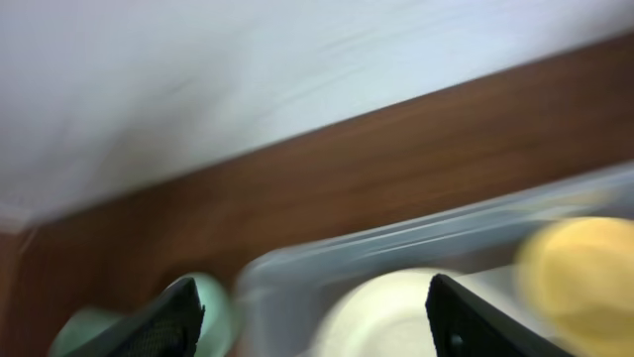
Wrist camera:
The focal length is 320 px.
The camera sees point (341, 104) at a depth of 45 cm.
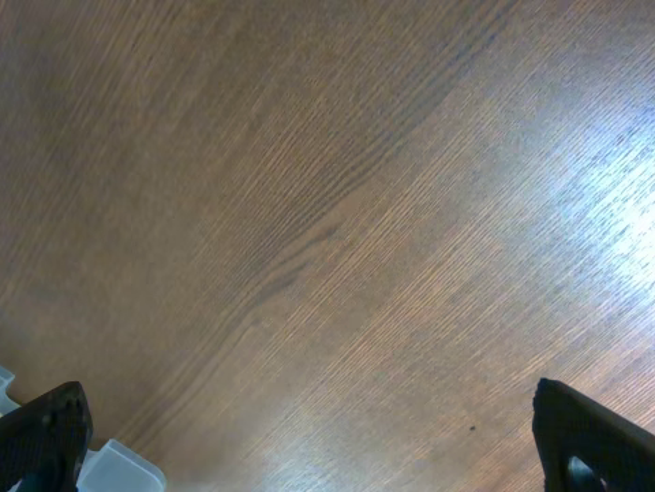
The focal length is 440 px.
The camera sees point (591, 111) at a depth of 29 cm.
